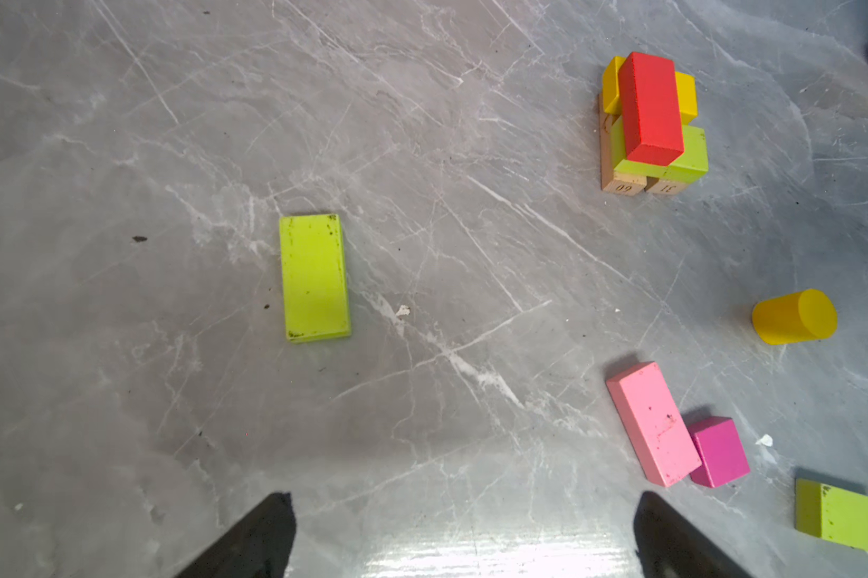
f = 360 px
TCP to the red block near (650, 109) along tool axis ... 7 inches.
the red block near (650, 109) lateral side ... Right.
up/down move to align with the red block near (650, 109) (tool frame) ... Up by 4 inches.
